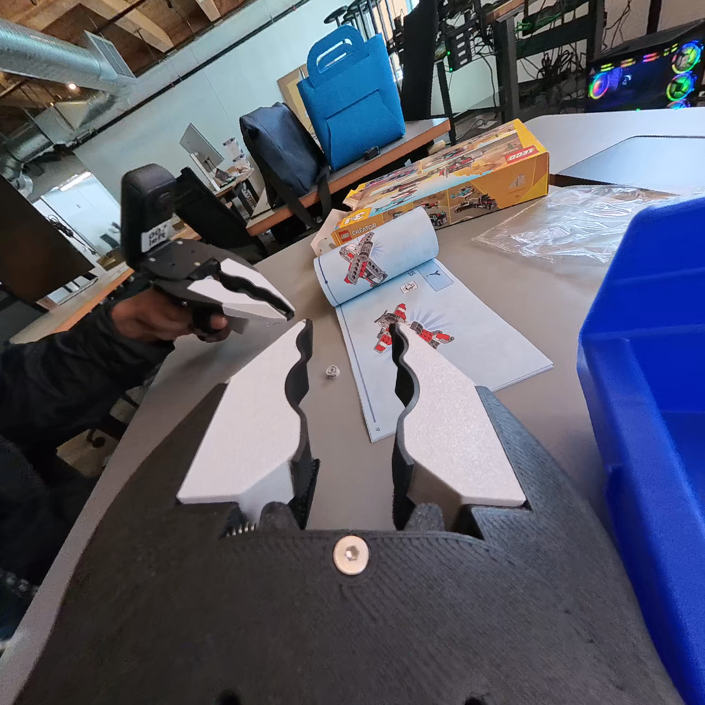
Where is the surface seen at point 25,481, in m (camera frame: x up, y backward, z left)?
(-0.123, -0.282, 0.312)

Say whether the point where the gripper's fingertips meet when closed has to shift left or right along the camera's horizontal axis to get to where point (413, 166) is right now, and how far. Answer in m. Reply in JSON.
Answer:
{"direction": "right", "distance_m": 0.101}

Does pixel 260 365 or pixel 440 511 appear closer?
pixel 440 511

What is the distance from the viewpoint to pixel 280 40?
4.841 meters

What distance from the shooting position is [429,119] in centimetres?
112.6

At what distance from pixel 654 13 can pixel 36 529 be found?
326.5 cm

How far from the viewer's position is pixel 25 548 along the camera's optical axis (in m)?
0.257

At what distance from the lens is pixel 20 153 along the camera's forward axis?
4573mm

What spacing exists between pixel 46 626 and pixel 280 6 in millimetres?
7397

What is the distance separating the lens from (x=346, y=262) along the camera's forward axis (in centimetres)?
30.8

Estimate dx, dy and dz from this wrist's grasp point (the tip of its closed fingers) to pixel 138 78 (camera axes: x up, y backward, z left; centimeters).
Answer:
(435.1, -456.4, 340.4)

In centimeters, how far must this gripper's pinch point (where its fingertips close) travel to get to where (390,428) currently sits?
8.8

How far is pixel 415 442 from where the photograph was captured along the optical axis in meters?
0.076

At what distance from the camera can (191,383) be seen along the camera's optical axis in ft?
1.225

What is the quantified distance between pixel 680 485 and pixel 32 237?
105.11 inches

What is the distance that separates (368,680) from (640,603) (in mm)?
103

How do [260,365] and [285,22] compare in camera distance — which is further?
[285,22]

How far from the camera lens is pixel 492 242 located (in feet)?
1.016

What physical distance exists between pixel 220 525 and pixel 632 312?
162mm

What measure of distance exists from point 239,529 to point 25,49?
5099 mm

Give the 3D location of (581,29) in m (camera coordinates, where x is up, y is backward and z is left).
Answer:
(2.164, -1.980, -1.530)

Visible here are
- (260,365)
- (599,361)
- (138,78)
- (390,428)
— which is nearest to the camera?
(260,365)

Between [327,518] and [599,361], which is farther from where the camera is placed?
[327,518]

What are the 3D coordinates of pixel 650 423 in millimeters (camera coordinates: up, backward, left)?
(-24, -101, -102)

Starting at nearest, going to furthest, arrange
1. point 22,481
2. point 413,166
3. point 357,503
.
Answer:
point 357,503 < point 22,481 < point 413,166

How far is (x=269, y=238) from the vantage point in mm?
1454

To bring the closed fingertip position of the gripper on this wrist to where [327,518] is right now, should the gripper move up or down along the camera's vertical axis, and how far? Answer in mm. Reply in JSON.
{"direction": "down", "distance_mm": 114}
